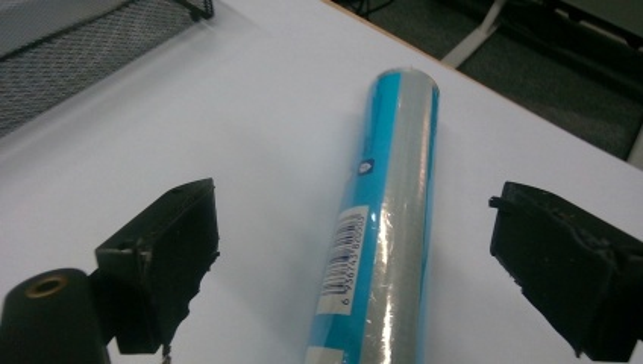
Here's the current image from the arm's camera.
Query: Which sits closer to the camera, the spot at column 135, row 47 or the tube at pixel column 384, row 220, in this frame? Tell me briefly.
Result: Going with the tube at pixel column 384, row 220.
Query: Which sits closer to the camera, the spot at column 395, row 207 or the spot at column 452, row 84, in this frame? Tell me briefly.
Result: Going with the spot at column 395, row 207.
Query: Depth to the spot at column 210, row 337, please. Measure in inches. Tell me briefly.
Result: Depth: 7.6 inches.
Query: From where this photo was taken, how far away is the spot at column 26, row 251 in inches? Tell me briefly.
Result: The depth is 8.1 inches.
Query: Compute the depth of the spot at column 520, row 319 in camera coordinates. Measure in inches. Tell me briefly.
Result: Somewhere near 8.7 inches.
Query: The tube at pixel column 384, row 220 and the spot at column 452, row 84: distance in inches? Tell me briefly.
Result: Around 8.8 inches.
